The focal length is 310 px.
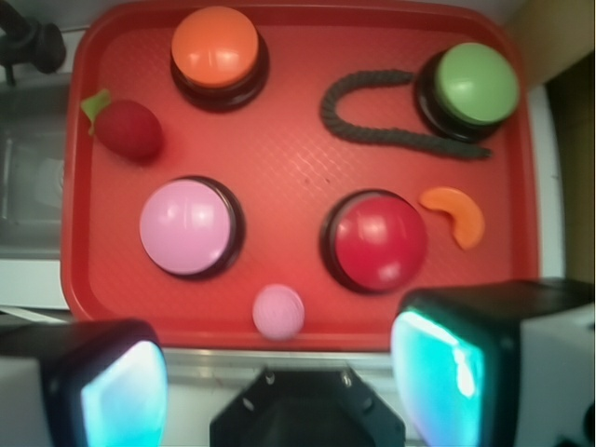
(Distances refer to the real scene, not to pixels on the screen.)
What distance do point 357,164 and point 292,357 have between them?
16.9cm

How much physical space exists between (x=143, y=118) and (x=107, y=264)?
0.125 metres

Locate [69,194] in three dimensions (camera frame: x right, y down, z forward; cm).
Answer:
(-18.0, -2.8, 24.9)

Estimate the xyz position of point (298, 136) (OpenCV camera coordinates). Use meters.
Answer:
(0.013, -0.078, 0.263)

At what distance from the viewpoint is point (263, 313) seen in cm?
22.8

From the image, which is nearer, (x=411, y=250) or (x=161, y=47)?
(x=411, y=250)

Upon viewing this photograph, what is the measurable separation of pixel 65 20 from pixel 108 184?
0.174m

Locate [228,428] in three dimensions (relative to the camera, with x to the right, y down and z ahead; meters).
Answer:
(-0.043, 0.158, 0.233)

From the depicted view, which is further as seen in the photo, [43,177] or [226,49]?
[43,177]

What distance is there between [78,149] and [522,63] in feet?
1.340

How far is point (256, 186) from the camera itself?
26.0cm

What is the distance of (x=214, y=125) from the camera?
26.3 centimetres

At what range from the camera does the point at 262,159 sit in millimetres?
261

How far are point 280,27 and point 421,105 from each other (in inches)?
5.69

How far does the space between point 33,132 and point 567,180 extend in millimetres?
515

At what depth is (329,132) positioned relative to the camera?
0.264m

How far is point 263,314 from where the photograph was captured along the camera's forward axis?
22.8 cm

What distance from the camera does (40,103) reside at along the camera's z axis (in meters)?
0.279

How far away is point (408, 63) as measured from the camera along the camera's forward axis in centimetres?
27.0

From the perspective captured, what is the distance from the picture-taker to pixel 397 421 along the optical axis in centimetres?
22.8

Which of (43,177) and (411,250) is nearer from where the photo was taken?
(411,250)
